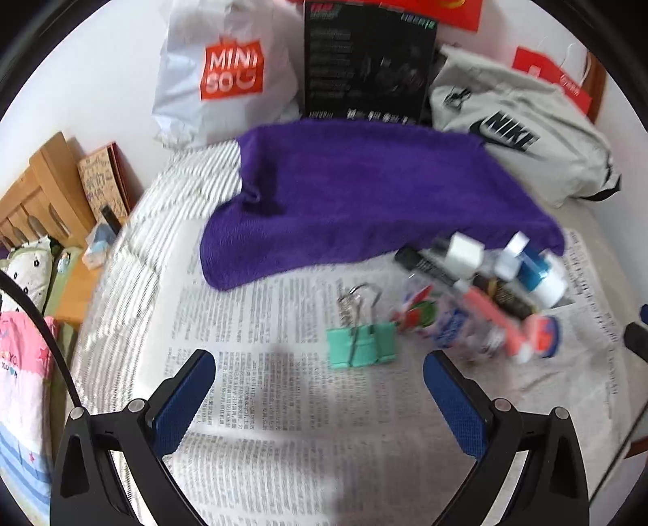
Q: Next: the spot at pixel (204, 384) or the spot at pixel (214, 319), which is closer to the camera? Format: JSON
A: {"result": "spot at pixel (204, 384)"}
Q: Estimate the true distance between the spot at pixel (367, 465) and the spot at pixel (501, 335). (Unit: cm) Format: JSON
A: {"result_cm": 11.7}
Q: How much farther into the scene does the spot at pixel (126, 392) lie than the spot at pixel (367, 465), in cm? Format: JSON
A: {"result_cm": 2.0}
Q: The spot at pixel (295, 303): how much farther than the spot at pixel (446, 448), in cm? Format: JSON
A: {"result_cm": 6.6}
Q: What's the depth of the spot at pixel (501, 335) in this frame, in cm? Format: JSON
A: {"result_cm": 12.9}
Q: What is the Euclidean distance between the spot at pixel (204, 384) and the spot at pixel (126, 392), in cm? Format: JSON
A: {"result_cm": 10.6}
